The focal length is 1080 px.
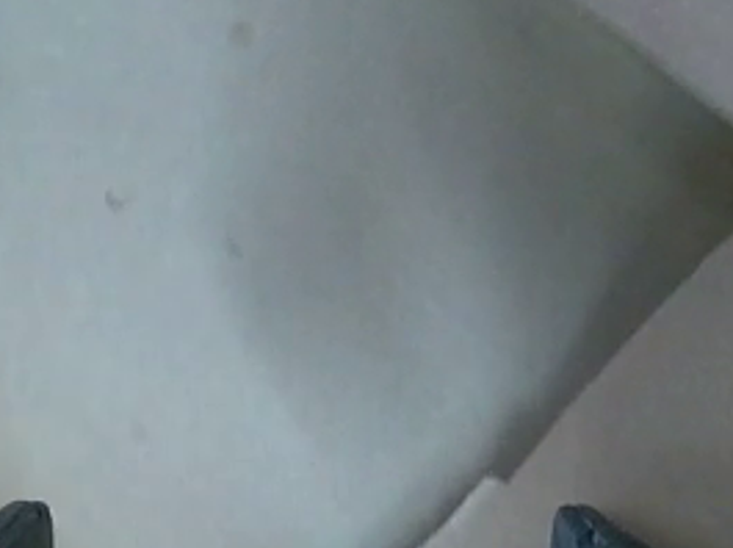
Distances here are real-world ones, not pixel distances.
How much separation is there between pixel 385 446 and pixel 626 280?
5.2cm

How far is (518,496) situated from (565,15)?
7.1 cm

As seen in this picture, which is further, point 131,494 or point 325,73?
point 131,494

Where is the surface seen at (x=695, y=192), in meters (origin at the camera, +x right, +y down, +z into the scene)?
(0.047, -0.011, 0.159)

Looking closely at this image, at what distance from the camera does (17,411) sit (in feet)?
0.70

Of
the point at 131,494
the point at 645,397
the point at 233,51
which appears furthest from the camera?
the point at 131,494

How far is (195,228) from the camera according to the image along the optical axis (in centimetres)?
18.6

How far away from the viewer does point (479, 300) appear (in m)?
0.17

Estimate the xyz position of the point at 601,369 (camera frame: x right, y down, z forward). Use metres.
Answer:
(0.037, 0.015, 0.172)

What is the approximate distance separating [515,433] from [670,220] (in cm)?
4.4

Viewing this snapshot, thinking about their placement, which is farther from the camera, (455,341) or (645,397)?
(455,341)

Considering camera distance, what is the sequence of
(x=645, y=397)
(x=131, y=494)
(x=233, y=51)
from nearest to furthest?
(x=645, y=397), (x=233, y=51), (x=131, y=494)

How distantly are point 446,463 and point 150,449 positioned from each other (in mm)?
59

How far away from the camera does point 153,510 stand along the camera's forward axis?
21.1 cm

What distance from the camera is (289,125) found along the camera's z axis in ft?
0.57

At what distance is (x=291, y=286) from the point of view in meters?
0.18

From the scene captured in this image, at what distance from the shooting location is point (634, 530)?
0.480ft

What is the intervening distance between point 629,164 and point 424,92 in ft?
0.10

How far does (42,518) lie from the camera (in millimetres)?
144

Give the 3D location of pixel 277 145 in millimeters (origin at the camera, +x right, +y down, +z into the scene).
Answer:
(-14, -20, 176)

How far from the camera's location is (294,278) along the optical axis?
0.603 ft

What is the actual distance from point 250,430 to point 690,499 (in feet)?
0.28

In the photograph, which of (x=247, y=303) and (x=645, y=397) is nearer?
(x=645, y=397)
